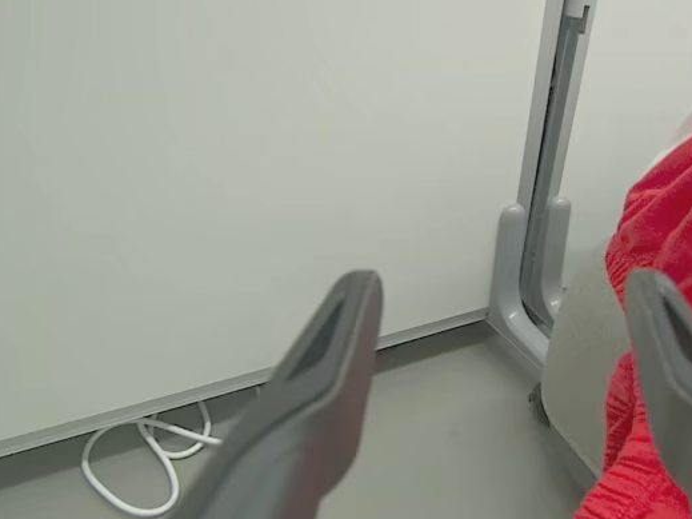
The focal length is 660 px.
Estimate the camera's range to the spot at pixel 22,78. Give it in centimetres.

59.1 cm

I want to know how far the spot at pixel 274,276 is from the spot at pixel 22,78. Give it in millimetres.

297 mm

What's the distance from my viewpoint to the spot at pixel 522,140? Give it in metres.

0.794 m

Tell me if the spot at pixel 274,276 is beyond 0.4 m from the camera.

yes

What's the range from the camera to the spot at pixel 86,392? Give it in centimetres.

75.5 cm

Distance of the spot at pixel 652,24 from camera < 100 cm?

yes

